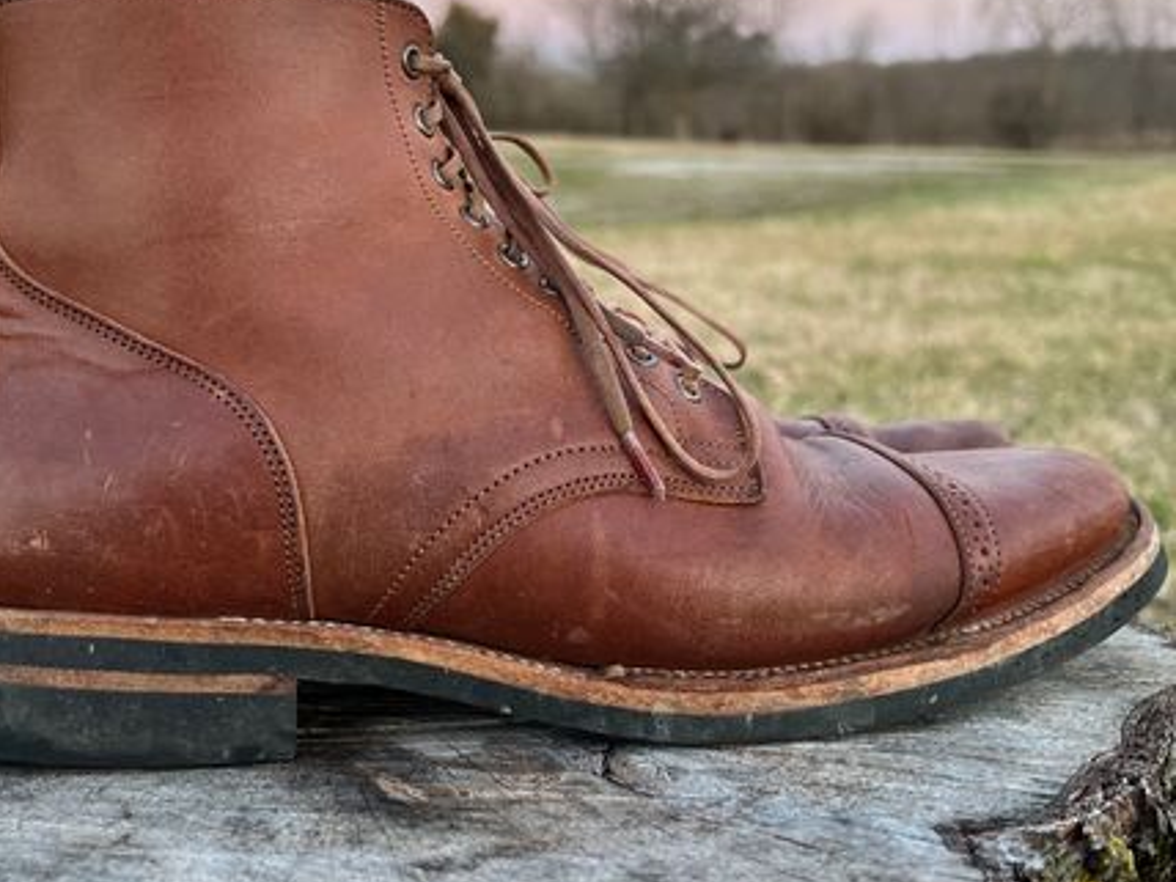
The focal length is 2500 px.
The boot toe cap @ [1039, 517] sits 63.5cm from the camera.
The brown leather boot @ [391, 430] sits 58.1cm from the camera.
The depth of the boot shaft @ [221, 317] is 57.6cm.
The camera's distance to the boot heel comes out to 56.5cm.
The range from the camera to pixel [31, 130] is 58.6cm.
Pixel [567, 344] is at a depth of 60.3cm.
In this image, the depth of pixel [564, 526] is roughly 58.8cm.
